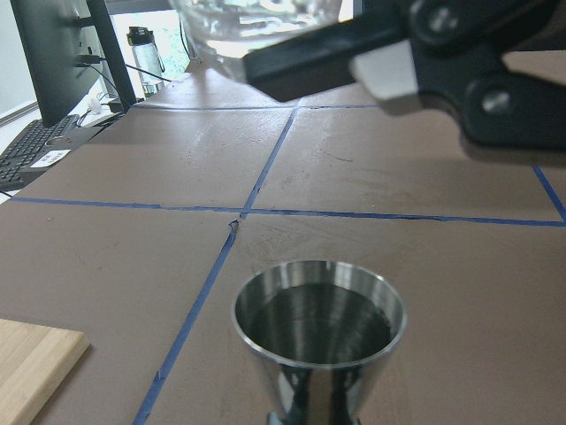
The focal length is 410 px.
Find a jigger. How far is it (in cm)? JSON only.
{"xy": [321, 323], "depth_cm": 15.7}
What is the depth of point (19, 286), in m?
0.479
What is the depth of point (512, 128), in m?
0.078
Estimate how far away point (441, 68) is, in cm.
8.4
